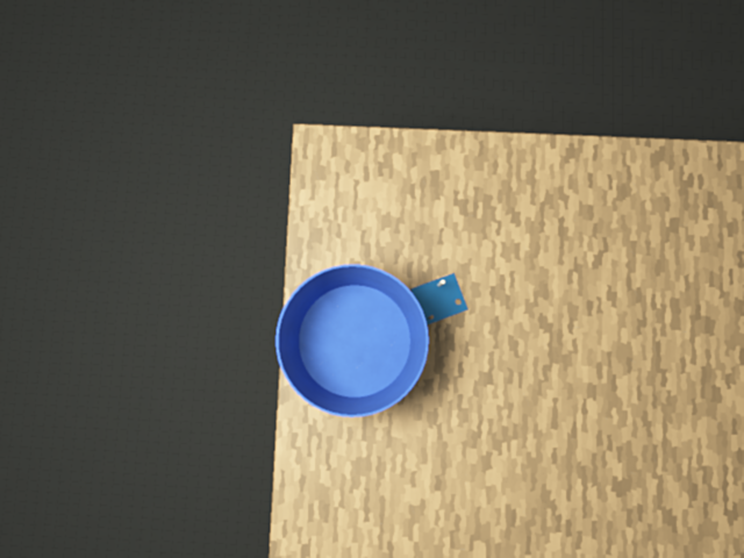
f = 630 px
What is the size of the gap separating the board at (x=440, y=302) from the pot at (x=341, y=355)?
2.2 centimetres.

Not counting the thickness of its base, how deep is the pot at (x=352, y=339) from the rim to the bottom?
13.0 centimetres.

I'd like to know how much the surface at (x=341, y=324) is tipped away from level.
0 degrees.

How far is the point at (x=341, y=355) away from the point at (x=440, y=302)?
18.1 centimetres.

